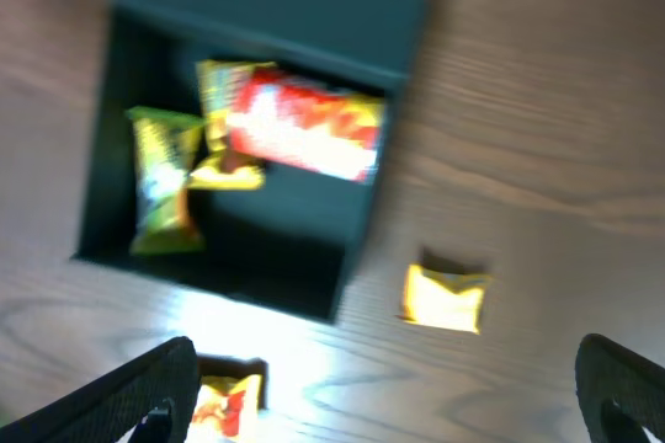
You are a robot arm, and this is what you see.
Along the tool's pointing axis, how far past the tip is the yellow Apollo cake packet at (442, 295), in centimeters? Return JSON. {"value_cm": 21.1}
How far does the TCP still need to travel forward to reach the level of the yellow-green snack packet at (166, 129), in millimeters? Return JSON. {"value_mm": 236}
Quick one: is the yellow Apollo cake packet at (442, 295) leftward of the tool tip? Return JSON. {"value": false}
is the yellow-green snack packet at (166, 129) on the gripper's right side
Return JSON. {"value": false}
